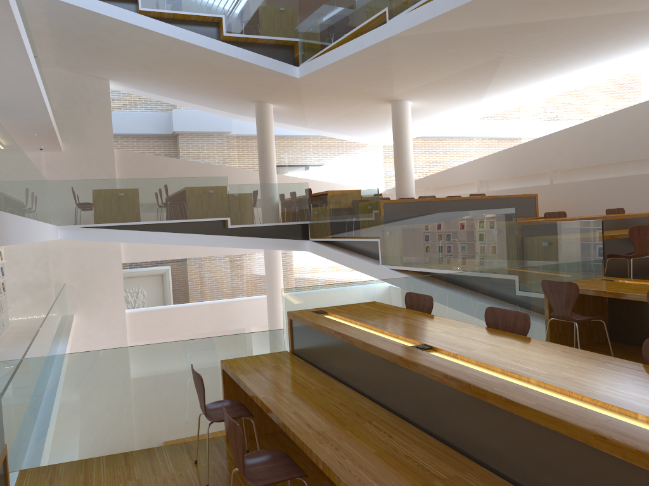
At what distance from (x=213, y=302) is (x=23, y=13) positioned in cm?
915

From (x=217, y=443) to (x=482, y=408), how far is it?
8.35 feet

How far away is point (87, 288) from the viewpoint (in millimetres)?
13608

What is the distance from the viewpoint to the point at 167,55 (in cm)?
1111

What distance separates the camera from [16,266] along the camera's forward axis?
1313 cm

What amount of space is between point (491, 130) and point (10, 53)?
9.50 meters

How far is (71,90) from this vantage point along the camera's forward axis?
13422 mm

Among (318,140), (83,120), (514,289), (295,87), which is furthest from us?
(318,140)

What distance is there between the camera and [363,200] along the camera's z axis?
363 inches

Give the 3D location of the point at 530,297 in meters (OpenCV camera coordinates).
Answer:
(1.88, 0.49, 5.12)

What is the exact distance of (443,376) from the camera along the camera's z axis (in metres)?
2.39

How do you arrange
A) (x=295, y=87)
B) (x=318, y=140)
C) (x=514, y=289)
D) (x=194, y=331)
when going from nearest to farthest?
(x=514, y=289) < (x=295, y=87) < (x=194, y=331) < (x=318, y=140)

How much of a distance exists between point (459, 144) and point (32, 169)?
962cm

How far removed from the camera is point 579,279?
528 cm

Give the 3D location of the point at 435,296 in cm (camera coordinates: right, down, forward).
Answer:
(95, 46, 482)

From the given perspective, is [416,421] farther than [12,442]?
No

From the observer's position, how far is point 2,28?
5367mm

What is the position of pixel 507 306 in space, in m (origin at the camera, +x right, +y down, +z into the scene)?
(1.65, 0.57, 5.05)

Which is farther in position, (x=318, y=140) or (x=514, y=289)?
(x=318, y=140)

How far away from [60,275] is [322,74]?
25.9ft

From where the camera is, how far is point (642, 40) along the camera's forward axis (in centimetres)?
818

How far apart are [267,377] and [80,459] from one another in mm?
1545

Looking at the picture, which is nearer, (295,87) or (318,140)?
(295,87)
